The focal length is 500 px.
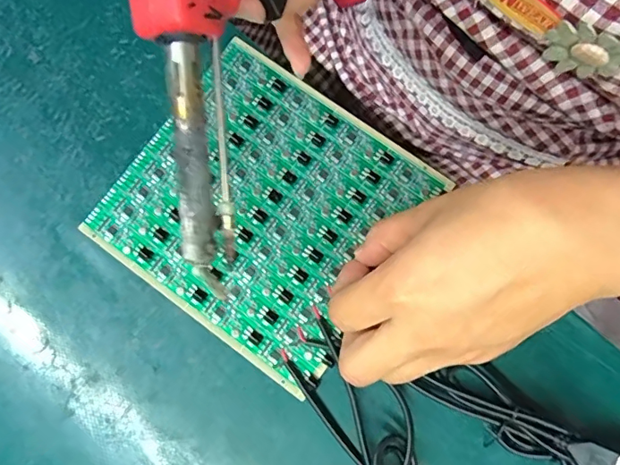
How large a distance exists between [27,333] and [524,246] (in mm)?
251

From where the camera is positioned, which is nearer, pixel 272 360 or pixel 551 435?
pixel 551 435

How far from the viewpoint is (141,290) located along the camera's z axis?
10.67 inches

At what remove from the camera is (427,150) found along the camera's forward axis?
0.389m

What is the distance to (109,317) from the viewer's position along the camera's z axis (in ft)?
0.882

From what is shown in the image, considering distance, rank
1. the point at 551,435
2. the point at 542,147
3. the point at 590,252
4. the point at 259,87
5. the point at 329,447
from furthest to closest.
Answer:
the point at 542,147 → the point at 259,87 → the point at 329,447 → the point at 551,435 → the point at 590,252

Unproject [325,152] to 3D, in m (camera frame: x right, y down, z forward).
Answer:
(0.009, -0.045, 0.282)

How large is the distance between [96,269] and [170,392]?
0.257ft

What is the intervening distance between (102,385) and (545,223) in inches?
8.93

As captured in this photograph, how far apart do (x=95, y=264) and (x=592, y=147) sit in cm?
32.9

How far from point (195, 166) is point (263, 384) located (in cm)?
12.5

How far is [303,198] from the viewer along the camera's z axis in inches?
10.90

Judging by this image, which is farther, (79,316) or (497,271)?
(79,316)

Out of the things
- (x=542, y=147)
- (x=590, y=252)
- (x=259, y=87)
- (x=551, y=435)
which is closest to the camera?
(x=590, y=252)

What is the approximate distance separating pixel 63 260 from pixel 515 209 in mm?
231

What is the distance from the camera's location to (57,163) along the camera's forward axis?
0.937ft

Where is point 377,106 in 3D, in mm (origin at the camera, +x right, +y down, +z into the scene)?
(55, -101, 401)

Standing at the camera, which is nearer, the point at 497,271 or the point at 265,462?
the point at 497,271

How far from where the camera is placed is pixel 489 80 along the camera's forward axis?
32.0 centimetres

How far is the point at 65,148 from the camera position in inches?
11.30

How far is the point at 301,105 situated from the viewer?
0.941ft

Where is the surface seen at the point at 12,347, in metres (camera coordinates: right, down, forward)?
(-0.159, 0.061, 0.266)

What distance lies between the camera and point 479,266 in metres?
0.192
